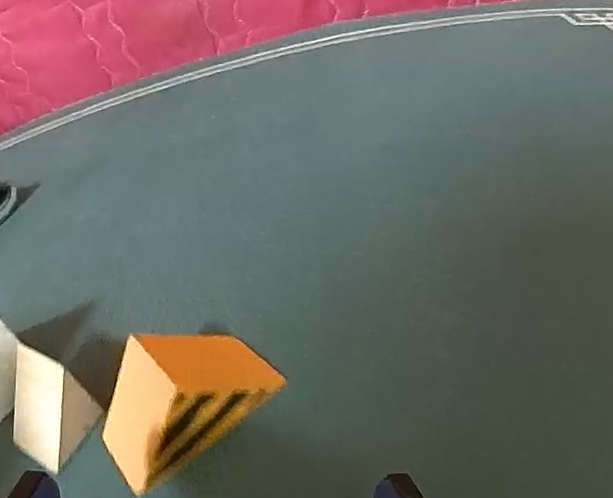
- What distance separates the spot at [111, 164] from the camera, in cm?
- ~31.6 cm.
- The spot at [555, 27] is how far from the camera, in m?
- ~0.333 m.
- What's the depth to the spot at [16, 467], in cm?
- ~15.7 cm.
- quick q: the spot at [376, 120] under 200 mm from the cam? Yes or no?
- No.
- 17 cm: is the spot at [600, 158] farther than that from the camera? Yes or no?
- Yes.
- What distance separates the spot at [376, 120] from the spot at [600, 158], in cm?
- ~11.6 cm.
